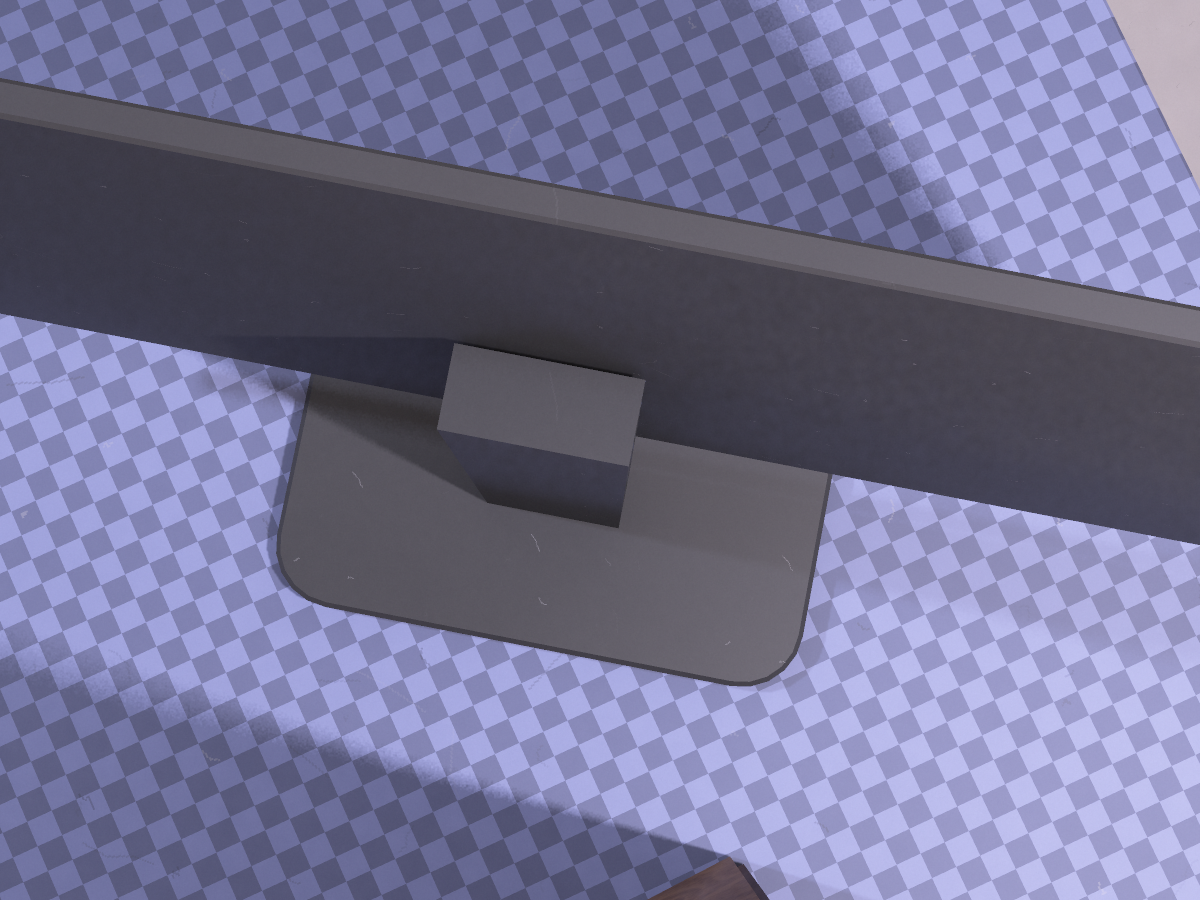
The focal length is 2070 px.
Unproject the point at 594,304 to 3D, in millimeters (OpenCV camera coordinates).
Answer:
(-1, -34, 486)

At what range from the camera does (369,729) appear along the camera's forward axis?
0.851 m

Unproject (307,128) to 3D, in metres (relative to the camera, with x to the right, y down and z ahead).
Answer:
(-0.124, -0.136, 0.877)

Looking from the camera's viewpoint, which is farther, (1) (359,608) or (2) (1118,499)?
(1) (359,608)

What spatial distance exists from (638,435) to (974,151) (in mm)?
234

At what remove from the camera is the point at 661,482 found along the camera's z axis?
85.2 cm

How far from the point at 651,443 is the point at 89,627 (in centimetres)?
24.4

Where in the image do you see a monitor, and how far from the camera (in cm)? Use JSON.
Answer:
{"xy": [576, 372], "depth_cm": 58.4}

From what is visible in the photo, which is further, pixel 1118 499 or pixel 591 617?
pixel 591 617

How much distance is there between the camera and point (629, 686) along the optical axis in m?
0.853

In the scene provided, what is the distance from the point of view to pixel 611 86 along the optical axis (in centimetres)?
87.9

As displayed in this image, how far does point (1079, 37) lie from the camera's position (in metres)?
0.881

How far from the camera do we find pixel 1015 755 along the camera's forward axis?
0.850 meters

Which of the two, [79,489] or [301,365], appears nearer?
[301,365]

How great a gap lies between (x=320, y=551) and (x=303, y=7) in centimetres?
23.3

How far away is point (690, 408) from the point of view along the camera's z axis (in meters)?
0.638

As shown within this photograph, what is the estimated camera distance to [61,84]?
2.882 ft

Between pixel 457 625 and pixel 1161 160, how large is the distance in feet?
1.166
